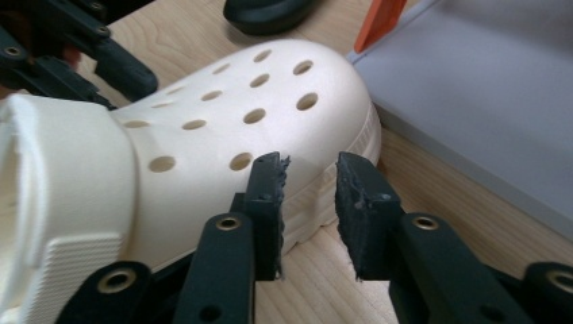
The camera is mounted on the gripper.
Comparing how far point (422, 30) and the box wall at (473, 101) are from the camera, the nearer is the box wall at (473, 101).
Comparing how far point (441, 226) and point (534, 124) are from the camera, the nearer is point (441, 226).
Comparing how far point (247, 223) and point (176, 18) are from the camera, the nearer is point (247, 223).
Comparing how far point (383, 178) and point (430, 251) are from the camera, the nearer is point (430, 251).
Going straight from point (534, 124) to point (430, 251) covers 14.4 cm.
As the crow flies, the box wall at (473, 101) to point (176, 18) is 29.7 cm.
